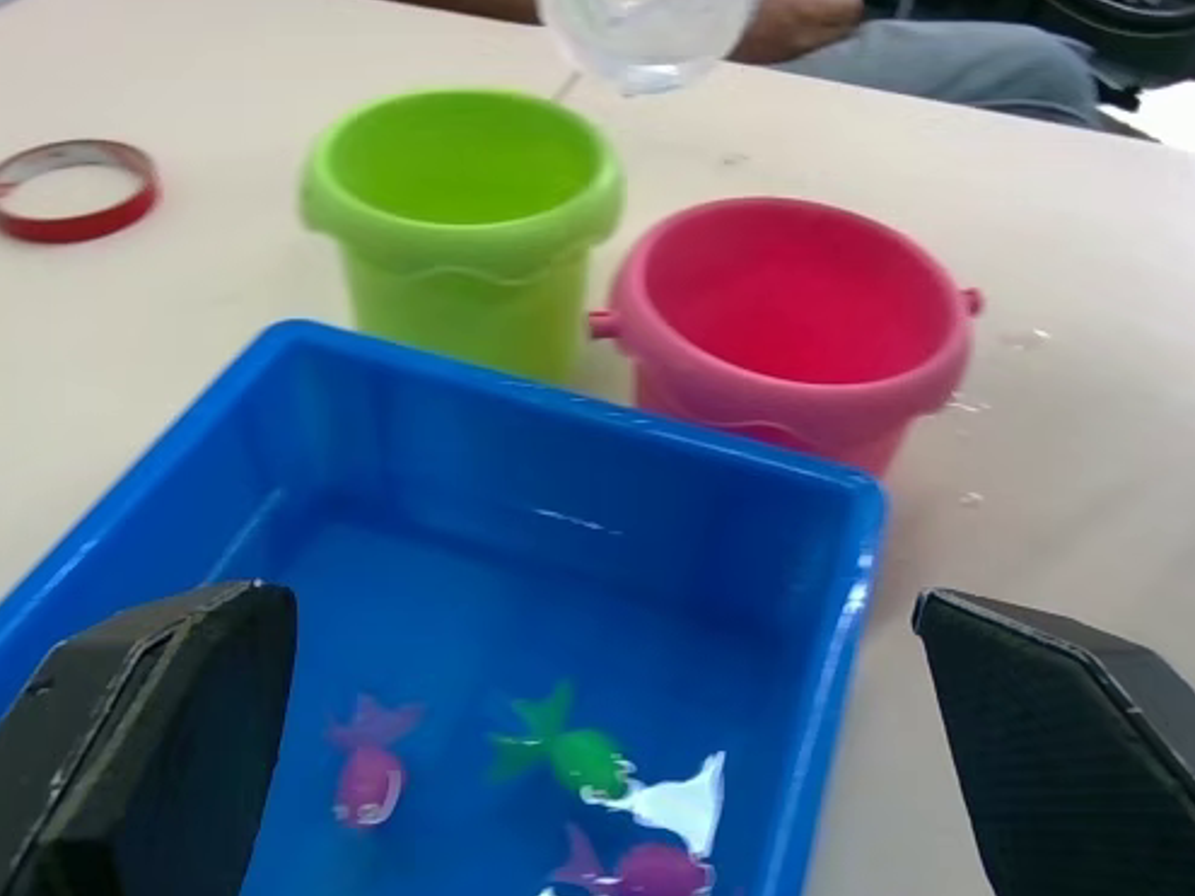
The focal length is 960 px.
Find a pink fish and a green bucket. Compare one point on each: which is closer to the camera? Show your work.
Pink fish: pixel (372, 781), depth ~ 25.3 cm
Green bucket: pixel (469, 201), depth ~ 37.5 cm
Comparison: 25.3 < 37.5
Closer to the camera: pink fish
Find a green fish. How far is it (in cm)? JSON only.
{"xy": [585, 757], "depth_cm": 25.5}
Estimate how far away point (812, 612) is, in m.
0.275
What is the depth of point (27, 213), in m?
0.464
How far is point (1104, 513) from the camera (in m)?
0.370
